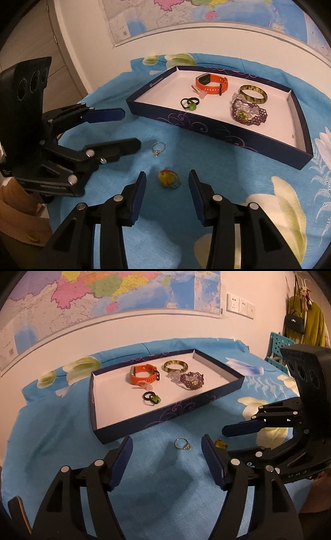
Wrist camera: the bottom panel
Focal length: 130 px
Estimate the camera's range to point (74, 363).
Approximately 29.0 cm.
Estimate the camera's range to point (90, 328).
Approximately 26.8 cm.
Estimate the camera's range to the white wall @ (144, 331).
Approximately 34.7 cm.
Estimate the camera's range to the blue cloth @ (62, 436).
Approximately 15.3 cm.
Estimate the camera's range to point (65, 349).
Approximately 26.2 cm.
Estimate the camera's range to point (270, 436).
Approximately 15.7 cm.
